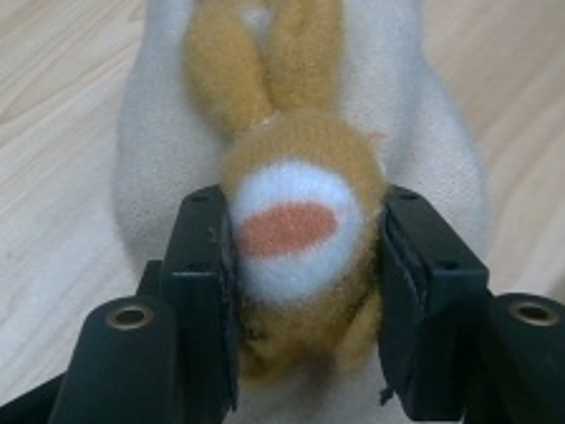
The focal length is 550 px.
Q: In terms of depth, which comes first from the camera: the surface at column 218, row 195 or the surface at column 36, row 319?
1. the surface at column 218, row 195 2. the surface at column 36, row 319
A: 1. the surface at column 218, row 195
Q: From the viewpoint of this shot, is the surface at column 480, row 412 under 4 cm away?
1. No 2. Yes
A: 1. No
Q: Let me know the depth of the surface at column 301, row 112.
1. 11.4 cm 2. 23.9 cm 3. 5.5 cm 4. 50.1 cm
A: 1. 11.4 cm
Q: Say which is more distant from the camera: the surface at column 127, row 326 or the surface at column 170, row 182.
1. the surface at column 127, row 326 2. the surface at column 170, row 182
A: 2. the surface at column 170, row 182
Q: What distance separates the surface at column 8, row 203 from the camera?
1. 21.8 cm 2. 42.0 cm 3. 11.3 cm
A: 1. 21.8 cm
Q: I'd like to know the distance between the surface at column 8, row 203 and the surface at column 301, row 112.
1. 43.6 cm 2. 26.1 cm 3. 15.6 cm
A: 3. 15.6 cm
Q: Could you tell me how far apart the surface at column 170, row 182 and the surface at column 480, row 412 really are?
1. 4.7 cm 2. 9.0 cm
A: 2. 9.0 cm
